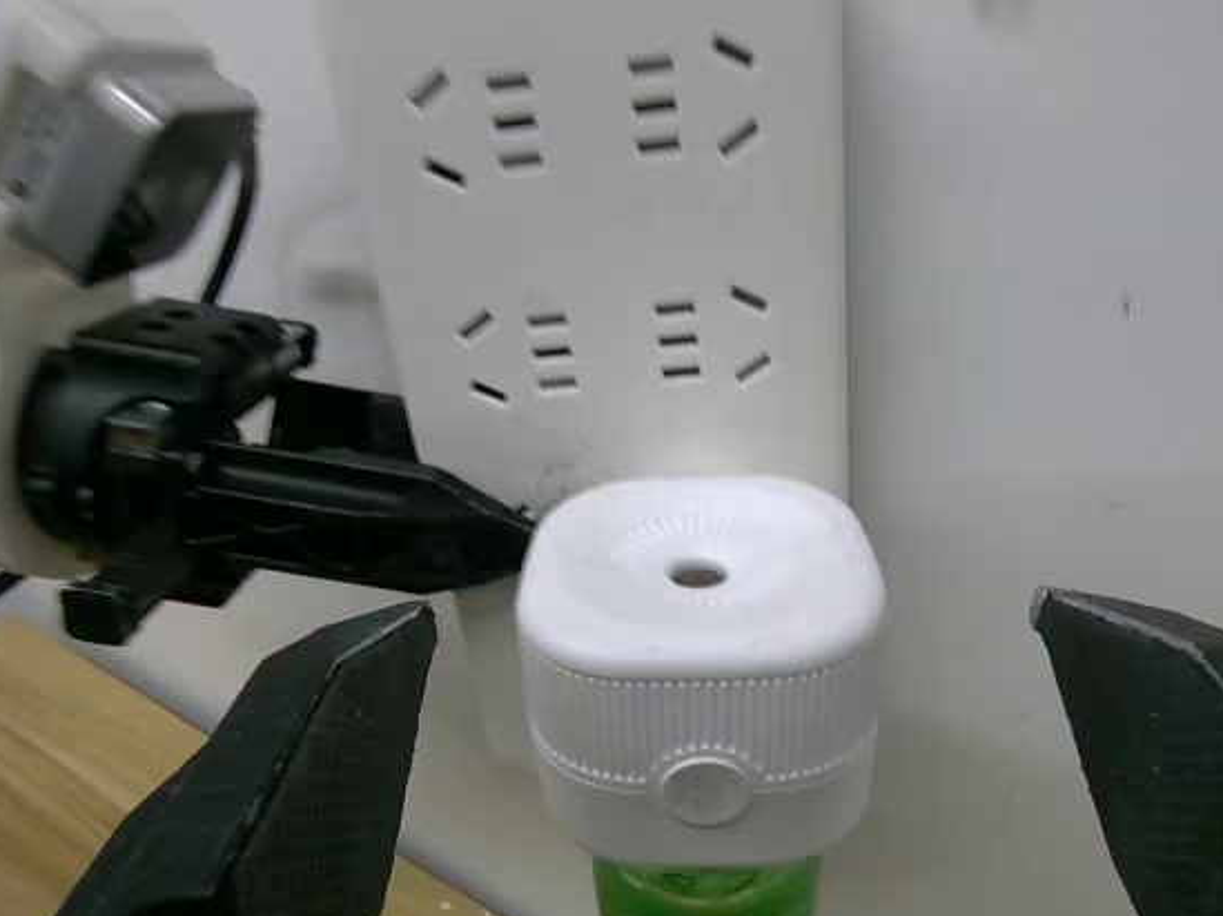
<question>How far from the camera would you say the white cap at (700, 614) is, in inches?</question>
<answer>About 4.4 inches.</answer>
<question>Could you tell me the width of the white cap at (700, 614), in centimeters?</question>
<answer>4.5 centimeters, roughly.</answer>
